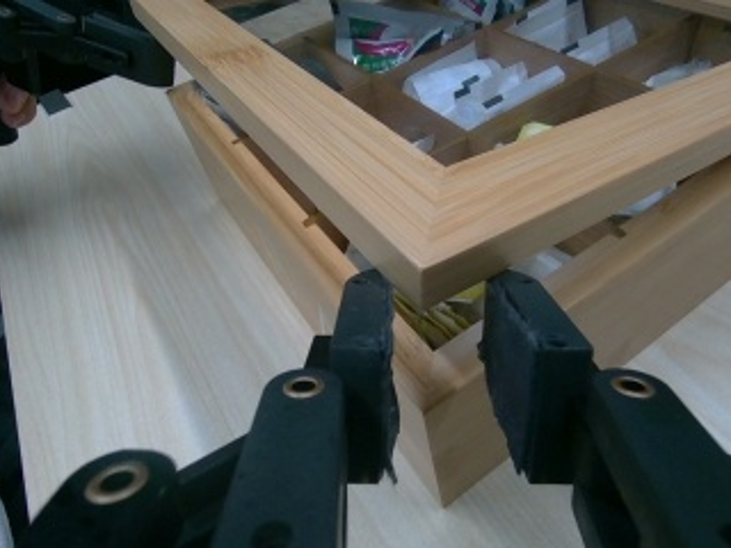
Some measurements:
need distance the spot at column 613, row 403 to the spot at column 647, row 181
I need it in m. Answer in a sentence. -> The spot at column 613, row 403 and the spot at column 647, row 181 sit about 0.062 m from each other.
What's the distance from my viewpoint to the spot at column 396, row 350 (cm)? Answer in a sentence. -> The camera sees the spot at column 396, row 350 at a depth of 12.9 cm.
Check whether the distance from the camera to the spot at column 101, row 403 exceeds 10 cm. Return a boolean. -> True
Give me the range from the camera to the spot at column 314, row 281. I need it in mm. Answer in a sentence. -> The z-distance from the camera to the spot at column 314, row 281 is 170 mm.
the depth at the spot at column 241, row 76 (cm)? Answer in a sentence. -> The camera is separated from the spot at column 241, row 76 by 15.4 cm.
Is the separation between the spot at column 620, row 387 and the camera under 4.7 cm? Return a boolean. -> False
